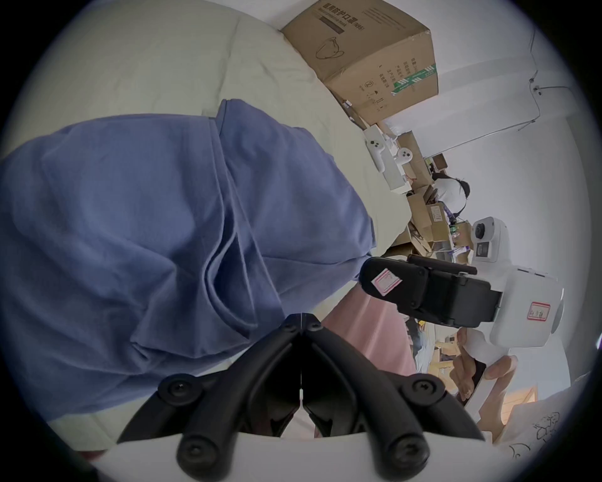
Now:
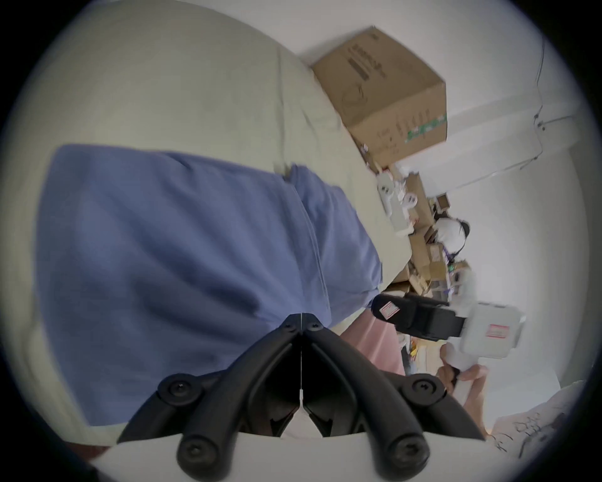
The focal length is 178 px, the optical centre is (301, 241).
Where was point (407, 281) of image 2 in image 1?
[410, 243]
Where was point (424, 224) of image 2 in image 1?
[422, 184]
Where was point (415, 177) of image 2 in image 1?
[408, 135]
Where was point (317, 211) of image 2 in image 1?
[256, 149]
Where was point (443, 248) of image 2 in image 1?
[444, 207]
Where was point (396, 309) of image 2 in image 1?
[396, 280]
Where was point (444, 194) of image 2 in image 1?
[440, 154]
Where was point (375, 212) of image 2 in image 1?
[364, 166]
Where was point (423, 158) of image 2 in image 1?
[414, 117]
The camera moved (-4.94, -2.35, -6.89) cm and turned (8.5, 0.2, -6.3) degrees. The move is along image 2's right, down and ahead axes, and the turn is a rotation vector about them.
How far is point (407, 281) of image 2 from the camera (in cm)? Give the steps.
In image 1: (410, 243)
Lens distortion: too large to triangulate
Estimated depth ≈ 109.1 cm
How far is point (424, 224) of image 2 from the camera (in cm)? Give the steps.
In image 1: (422, 184)
Lens distortion: too large to triangulate
Estimated depth ≈ 135.3 cm
